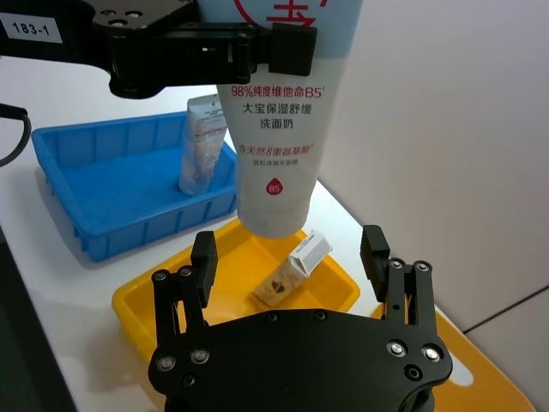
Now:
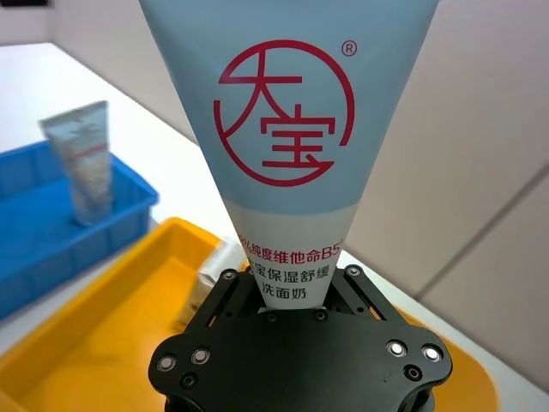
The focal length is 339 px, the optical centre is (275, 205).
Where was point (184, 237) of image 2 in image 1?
hidden
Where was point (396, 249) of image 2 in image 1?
[458, 280]
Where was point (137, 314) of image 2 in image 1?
[219, 279]
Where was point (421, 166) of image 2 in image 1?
[505, 206]
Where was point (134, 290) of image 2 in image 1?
[219, 258]
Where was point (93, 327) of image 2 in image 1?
hidden
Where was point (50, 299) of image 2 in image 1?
[152, 248]
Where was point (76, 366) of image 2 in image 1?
hidden
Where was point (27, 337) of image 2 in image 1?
[143, 273]
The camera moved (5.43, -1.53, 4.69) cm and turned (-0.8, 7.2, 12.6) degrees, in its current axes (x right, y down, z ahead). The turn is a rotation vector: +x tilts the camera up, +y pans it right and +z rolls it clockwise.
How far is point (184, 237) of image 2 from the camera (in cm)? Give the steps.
Same point in image 1: hidden, so can't triangulate
Estimated depth: about 43.4 cm
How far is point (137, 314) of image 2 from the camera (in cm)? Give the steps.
Same point in image 1: (219, 279)
Lens distortion: small
Corrected for the turn = (219, 279) rotated by (0.8, -7.2, -12.6) degrees = (192, 291)
Shift in x = 192 - 137 = 55 px
Pixels from centre = 192 - 275 = -83 px
Depth = (focal length * move right - pixels from centre * move ahead) / shift = (339 * 5.43 - (-83) * 4.69) / 55 = (1840.77 - (-389.27)) / 55 = 2230.04 / 55 = 40.5 cm
